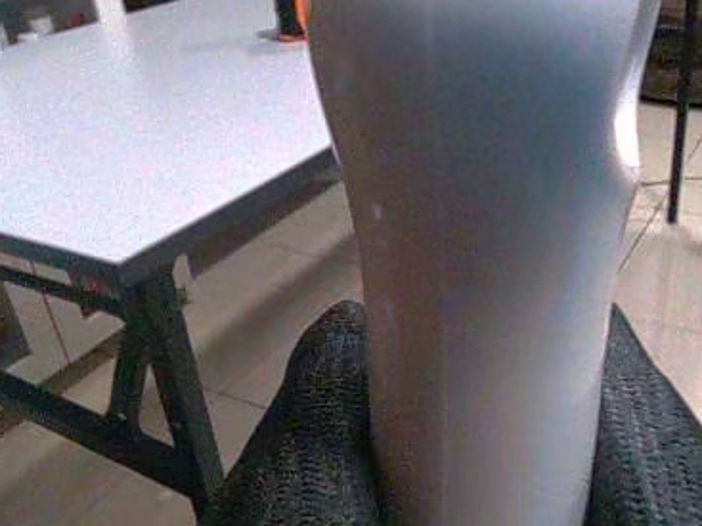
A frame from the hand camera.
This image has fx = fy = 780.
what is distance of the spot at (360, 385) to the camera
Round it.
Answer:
7cm
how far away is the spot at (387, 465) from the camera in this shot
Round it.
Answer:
6cm
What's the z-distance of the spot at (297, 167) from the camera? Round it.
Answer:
53cm
